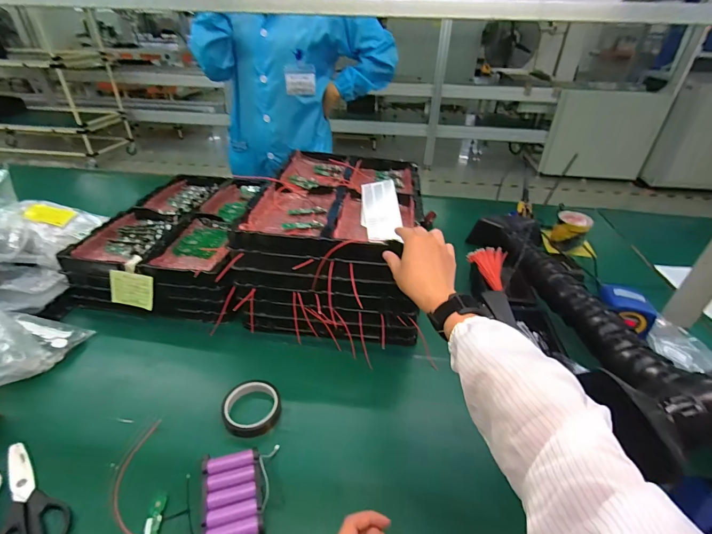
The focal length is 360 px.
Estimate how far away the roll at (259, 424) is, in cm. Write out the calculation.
Edge pixels: (221, 408), (281, 408)
True span: about 10.0 cm
Span in pixels = 281 - 221 = 60 px
Distance = focal length * true span / span in pixels = 360 * 10.0 / 60 = 60.0 cm
